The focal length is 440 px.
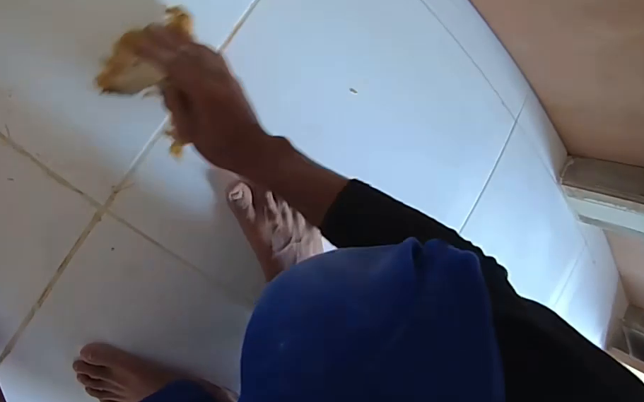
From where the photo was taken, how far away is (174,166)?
48.4 centimetres

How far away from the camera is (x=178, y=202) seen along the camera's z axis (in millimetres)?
497

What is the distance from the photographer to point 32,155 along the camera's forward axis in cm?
41.3

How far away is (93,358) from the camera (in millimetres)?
485

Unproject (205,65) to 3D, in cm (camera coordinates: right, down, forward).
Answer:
(-11.0, -13.2, 39.6)

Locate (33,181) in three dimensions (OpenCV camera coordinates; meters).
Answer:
(-0.327, -0.014, 0.420)

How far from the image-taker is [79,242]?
46.4 centimetres

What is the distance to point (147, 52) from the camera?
376 millimetres

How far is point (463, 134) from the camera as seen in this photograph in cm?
69.1

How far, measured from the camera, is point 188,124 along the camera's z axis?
40.5 centimetres

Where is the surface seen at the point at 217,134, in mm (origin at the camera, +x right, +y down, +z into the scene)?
(-101, -64, 408)

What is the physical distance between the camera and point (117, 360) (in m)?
0.496
